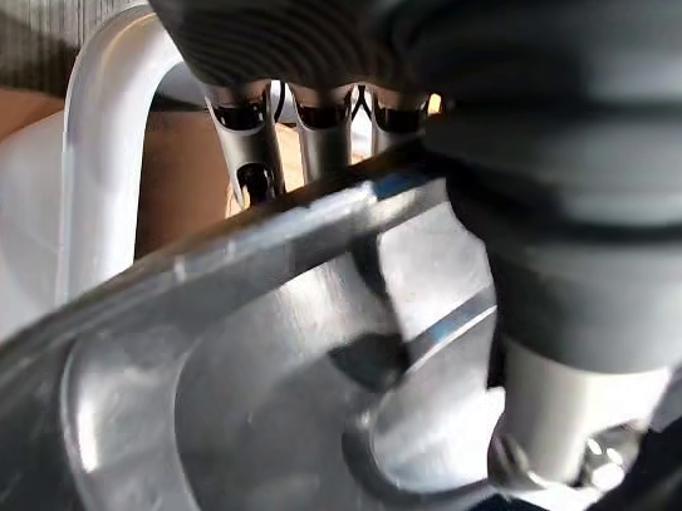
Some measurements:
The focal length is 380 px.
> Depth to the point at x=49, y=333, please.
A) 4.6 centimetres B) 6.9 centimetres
B) 6.9 centimetres
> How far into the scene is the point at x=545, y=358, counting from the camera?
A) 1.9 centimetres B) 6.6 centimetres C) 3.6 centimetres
B) 6.6 centimetres
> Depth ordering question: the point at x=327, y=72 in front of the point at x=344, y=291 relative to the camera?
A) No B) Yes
B) Yes
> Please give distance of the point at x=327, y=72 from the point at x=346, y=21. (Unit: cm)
1.7 centimetres
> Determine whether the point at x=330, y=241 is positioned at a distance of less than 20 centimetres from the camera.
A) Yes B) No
A) Yes
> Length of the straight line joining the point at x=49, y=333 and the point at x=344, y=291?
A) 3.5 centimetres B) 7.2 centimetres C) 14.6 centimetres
B) 7.2 centimetres
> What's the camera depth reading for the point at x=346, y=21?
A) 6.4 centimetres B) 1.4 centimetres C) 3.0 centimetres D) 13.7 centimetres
A) 6.4 centimetres
